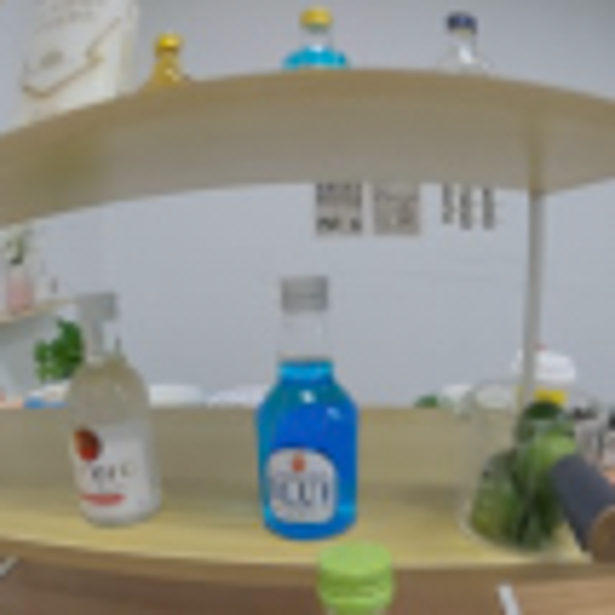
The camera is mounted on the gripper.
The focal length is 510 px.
### From this vantage point, how far off is the blue bottle at x=307, y=451? I need it in centimetres. Answer in JSON.
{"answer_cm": 17.3}

### Depth of the green cap at x=353, y=583 from the viewer? I need it in centimetres. Answer in JSON.
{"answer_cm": 8.7}

### Measure the straight-line distance from the green plant at x=525, y=491 to the green cap at x=353, y=583. I need it in centimetres. Answer in JSON.
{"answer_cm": 10.0}

### Out of the red label at x=89, y=445 and the wooden shelf at x=221, y=497, which is closer in? Answer in JSON.
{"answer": "red label"}

